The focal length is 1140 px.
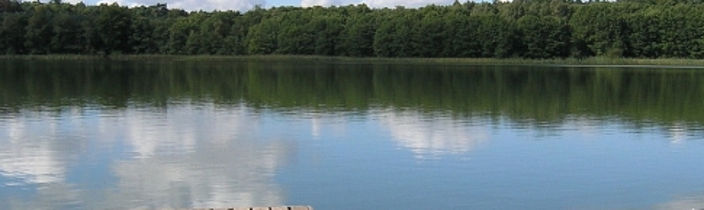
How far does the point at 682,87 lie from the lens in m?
45.0

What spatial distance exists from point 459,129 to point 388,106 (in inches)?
308

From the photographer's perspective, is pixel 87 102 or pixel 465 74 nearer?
pixel 87 102

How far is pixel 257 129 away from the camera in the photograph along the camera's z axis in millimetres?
24300

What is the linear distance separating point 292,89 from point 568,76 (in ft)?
64.4

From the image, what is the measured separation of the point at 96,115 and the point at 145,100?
22.5 ft

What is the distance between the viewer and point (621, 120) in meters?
26.9

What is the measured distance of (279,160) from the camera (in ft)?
60.8

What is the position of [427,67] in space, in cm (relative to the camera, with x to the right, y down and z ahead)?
(507, -253, 7668)

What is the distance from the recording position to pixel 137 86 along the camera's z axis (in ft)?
149

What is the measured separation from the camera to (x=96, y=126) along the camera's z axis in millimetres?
24470

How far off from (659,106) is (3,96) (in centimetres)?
2025

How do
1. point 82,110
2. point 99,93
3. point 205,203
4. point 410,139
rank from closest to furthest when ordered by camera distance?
1. point 205,203
2. point 410,139
3. point 82,110
4. point 99,93

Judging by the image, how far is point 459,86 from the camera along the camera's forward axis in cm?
4564

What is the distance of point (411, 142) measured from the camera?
21.2 metres

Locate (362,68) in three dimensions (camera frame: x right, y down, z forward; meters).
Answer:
(0.63, -2.23, 70.49)

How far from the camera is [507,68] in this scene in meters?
72.6

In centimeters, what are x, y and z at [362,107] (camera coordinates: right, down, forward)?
(28, 8, 3119)

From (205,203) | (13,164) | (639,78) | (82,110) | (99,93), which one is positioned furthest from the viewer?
(639,78)

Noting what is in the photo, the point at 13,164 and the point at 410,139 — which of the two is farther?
the point at 410,139

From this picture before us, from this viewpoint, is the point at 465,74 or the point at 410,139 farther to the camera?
the point at 465,74

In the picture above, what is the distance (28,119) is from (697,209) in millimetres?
17084

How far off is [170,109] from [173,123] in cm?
521
